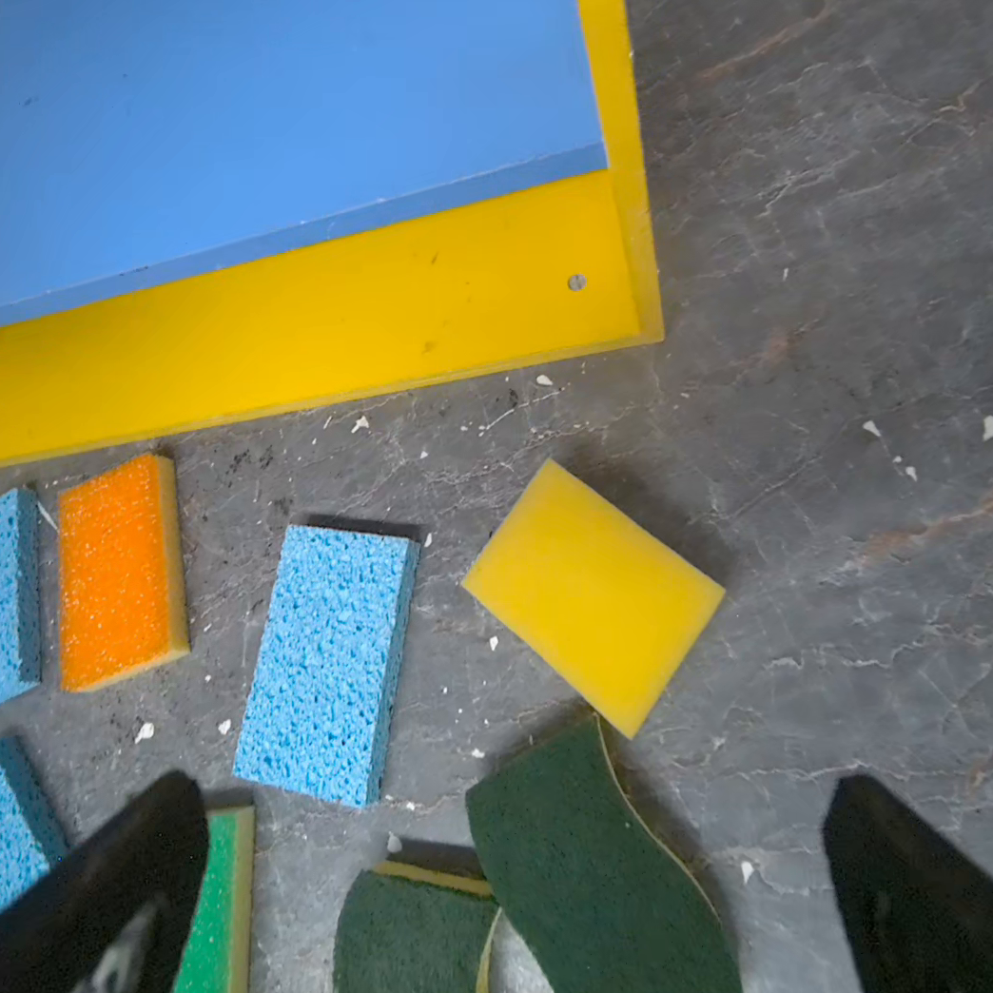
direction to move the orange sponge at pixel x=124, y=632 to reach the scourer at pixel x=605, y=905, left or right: right
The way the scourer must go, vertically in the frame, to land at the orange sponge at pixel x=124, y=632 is up.
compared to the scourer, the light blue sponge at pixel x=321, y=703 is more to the left in this shot.
